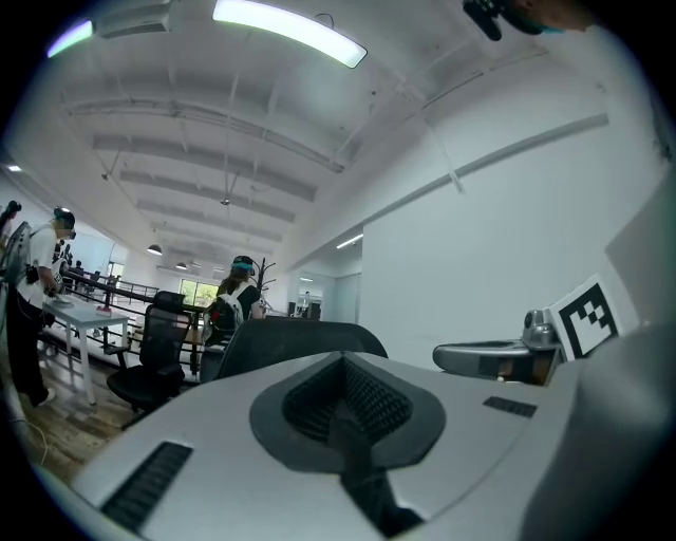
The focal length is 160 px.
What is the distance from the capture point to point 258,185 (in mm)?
3055

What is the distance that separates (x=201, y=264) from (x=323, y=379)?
22.700ft

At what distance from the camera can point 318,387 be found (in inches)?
3.08

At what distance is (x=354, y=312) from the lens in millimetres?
4224

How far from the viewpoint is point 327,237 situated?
2.31 m

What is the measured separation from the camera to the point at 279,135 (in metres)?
1.80

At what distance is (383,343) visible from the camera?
1.17 metres

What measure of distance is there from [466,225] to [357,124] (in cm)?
200.8

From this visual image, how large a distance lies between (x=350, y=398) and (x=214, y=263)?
679.2 centimetres

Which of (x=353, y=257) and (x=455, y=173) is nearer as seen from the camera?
(x=455, y=173)

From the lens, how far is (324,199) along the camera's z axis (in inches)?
110.89

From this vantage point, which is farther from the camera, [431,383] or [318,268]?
[318,268]

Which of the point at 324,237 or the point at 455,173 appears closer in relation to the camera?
the point at 455,173

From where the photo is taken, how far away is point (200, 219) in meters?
3.91

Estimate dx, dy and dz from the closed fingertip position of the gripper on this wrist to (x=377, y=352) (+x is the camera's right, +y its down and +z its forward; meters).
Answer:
(0.073, 0.128, 0.225)

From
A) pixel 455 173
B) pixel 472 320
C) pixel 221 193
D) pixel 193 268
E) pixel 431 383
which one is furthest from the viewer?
pixel 193 268

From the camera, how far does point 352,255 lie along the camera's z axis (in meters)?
4.17

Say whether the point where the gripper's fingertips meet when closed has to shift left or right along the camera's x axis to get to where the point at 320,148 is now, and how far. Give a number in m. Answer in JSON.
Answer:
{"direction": "left", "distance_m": 0.322}

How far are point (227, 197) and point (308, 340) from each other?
13.902 feet

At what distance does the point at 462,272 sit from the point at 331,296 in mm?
4597

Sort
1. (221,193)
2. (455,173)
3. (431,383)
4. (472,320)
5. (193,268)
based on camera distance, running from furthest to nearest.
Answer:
1. (193,268)
2. (221,193)
3. (455,173)
4. (472,320)
5. (431,383)

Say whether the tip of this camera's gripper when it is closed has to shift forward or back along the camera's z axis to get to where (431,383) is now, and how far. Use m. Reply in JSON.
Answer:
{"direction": "back", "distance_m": 0.050}

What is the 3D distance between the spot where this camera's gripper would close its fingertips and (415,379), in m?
0.05

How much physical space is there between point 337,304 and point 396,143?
440.6 centimetres

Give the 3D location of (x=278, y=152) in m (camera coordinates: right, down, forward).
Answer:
(-1.112, -2.101, 2.321)

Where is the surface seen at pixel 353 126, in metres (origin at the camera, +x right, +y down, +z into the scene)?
(0.158, -2.013, 1.752)

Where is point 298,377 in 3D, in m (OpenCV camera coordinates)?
(-0.022, 0.054, 0.073)
